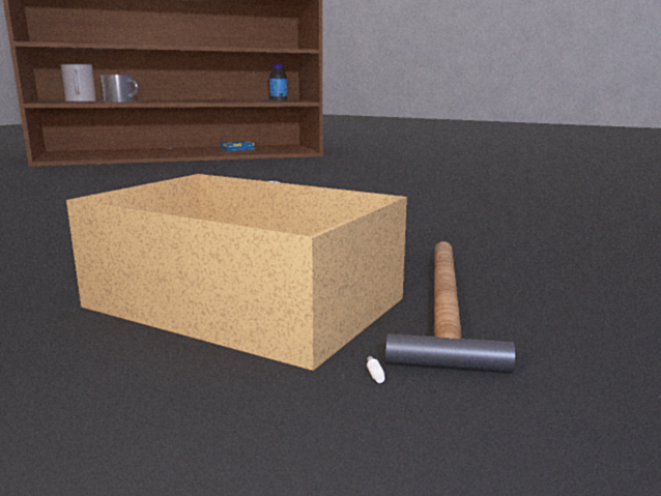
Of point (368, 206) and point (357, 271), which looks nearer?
point (357, 271)

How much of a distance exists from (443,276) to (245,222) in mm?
267

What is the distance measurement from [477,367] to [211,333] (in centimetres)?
25.0

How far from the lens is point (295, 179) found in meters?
1.46

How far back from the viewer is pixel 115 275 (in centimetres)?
61.0

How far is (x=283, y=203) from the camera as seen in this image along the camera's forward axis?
722 millimetres

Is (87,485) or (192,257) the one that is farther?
(192,257)

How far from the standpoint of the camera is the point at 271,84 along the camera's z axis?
193.8cm

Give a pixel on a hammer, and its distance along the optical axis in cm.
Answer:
[449,331], 52.5 cm

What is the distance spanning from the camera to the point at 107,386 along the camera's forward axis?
1.587 ft

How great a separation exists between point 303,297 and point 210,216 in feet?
1.09

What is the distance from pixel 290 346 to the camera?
1.691 ft

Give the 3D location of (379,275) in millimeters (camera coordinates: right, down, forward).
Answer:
(52, 29, 608)

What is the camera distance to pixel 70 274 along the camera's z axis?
2.482ft

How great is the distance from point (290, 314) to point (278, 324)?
0.02 meters

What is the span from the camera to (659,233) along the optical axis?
96.2 cm

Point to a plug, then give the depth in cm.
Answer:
[375,370], 48.9 cm

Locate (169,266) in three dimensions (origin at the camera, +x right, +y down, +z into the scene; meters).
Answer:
(-0.155, 0.018, 0.567)
